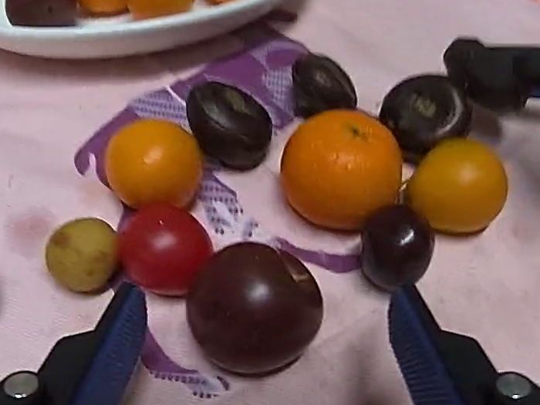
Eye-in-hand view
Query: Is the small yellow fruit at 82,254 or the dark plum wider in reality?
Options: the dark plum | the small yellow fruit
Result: the dark plum
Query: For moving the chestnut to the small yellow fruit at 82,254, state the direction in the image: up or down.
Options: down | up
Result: down
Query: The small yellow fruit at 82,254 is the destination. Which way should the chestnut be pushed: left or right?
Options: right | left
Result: left
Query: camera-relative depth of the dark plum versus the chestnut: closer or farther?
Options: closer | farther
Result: closer
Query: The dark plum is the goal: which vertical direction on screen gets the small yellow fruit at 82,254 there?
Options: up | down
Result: down
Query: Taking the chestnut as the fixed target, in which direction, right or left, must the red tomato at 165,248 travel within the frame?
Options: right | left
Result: right
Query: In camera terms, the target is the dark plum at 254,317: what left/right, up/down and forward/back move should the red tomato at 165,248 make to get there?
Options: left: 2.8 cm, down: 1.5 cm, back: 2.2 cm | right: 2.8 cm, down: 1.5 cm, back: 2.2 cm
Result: right: 2.8 cm, down: 1.5 cm, back: 2.2 cm
